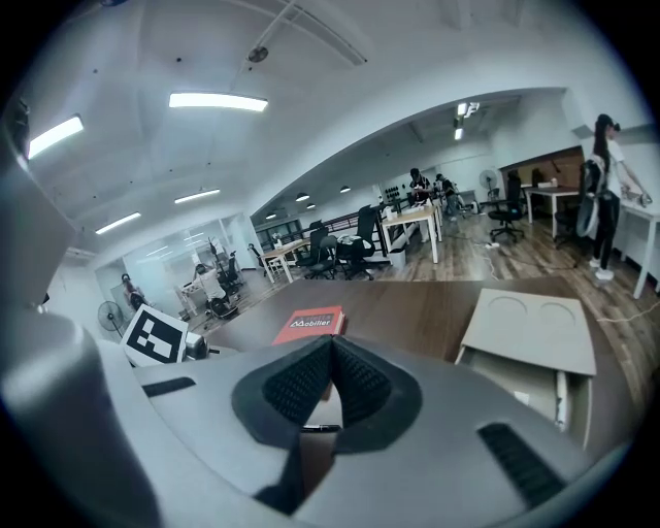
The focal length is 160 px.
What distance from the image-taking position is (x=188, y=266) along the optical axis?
348.9 centimetres

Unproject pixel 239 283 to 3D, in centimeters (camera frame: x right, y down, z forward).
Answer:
(-301.1, 70.5, 460.2)

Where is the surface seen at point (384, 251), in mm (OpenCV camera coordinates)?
(905, -181, 2625)

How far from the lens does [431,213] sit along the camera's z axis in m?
1.87

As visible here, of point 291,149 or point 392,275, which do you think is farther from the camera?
point 291,149

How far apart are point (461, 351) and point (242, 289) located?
4.68 metres

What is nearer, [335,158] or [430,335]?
[430,335]

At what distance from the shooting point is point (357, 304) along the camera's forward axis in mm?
492

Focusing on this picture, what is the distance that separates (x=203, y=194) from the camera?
3.04 m

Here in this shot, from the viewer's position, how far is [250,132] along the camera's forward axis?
2594 mm

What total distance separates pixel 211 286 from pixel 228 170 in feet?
11.44

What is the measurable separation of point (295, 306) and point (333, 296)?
0.16 m

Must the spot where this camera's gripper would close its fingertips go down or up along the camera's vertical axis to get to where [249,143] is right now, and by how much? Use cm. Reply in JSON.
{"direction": "up", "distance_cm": 291.7}

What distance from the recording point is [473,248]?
196.2 centimetres

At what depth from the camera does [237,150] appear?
301.8 cm

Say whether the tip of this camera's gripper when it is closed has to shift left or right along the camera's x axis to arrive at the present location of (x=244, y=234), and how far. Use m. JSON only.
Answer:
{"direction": "left", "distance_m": 2.871}

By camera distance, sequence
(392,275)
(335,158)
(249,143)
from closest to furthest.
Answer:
(392,275)
(335,158)
(249,143)

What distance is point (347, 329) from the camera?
395 millimetres

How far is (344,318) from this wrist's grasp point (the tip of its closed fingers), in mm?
359

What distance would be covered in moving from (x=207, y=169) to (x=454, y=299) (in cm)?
527.9

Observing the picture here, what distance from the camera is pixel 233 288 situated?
422.2cm

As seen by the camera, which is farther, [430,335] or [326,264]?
[326,264]

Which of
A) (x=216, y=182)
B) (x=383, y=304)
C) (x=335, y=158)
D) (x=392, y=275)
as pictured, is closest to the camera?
(x=383, y=304)

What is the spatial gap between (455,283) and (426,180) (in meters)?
3.05

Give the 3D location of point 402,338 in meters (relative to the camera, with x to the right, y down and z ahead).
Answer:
(0.154, 0.169, 0.303)

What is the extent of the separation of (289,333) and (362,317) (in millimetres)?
211

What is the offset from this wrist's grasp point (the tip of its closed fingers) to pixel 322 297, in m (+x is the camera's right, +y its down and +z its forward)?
(-0.033, 0.094, 0.513)
